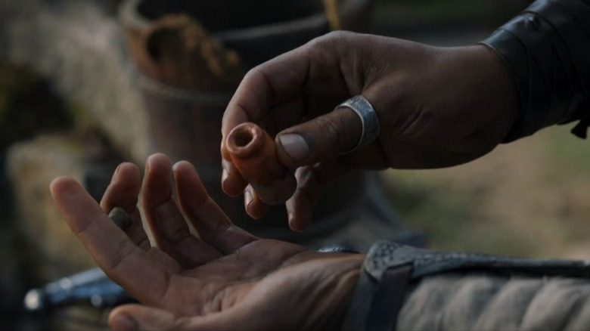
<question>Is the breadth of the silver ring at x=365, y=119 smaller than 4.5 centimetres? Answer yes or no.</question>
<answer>Yes</answer>
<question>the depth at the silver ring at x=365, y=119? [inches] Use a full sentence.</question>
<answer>Measured from the camera, the silver ring at x=365, y=119 is 25 inches away.</answer>
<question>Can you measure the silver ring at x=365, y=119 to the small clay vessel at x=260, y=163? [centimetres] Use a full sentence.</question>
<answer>Between the silver ring at x=365, y=119 and the small clay vessel at x=260, y=163, the distance is 6 centimetres.</answer>
